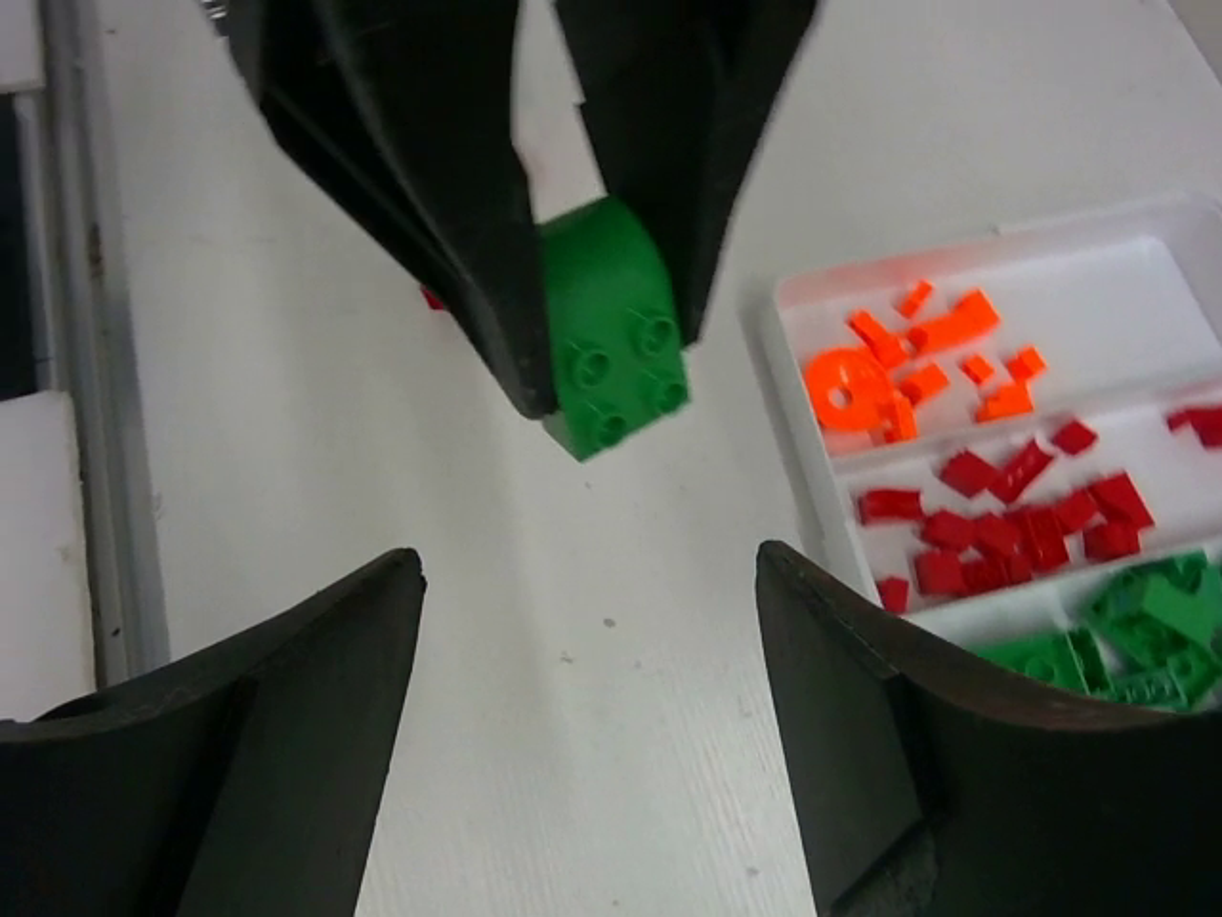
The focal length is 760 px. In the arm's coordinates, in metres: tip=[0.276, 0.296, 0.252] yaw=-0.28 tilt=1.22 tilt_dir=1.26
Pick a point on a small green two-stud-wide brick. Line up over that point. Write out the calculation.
Small green two-stud-wide brick: at (613, 323)
Going straight down, the gripper lands at: (569, 666)
Gap right in the picture ~ 0.005 m
Gap up in the picture ~ 0.048 m
Picture right, in the arm's axes = (cos(yaw), sin(yaw)) = (cos(-0.28), sin(-0.28)) = (0.961, -0.276)
Picture up, in the arm's axes = (-sin(yaw), cos(yaw)) = (0.276, 0.961)
Move = gap right * picture right + gap up * picture up = 0.005 * (0.961, -0.276) + 0.048 * (0.276, 0.961) = (0.018, 0.045) m
New position = tip + move = (0.276, 0.296) + (0.018, 0.045) = (0.294, 0.341) m
Distance to move = sqrt(0.018**2 + 0.045**2) = 0.048 m
Lined up already (within 0.02 m)? 0.048 >= 0.02, so no
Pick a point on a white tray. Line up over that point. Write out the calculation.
White tray: at (1114, 291)
Going straight down, the gripper lands at: (569, 666)
Gap right in the picture ~ 0.315 m
Gap up in the picture ~ 0.205 m
Picture right, in the arm's axes = (cos(yaw), sin(yaw)) = (cos(-0.28), sin(-0.28)) = (0.961, -0.276)
Picture up, in the arm's axes = (-sin(yaw), cos(yaw)) = (0.276, 0.961)
Move = gap right * picture right + gap up * picture up = 0.315 * (0.961, -0.276) + 0.205 * (0.276, 0.961) = (0.359, 0.110) m
New position = tip + move = (0.276, 0.296) + (0.359, 0.110) = (0.635, 0.406) m
Distance to move = sqrt(0.359**2 + 0.110**2) = 0.375 m
Lined up already (within 0.02 m)? 0.375 >= 0.02, so no
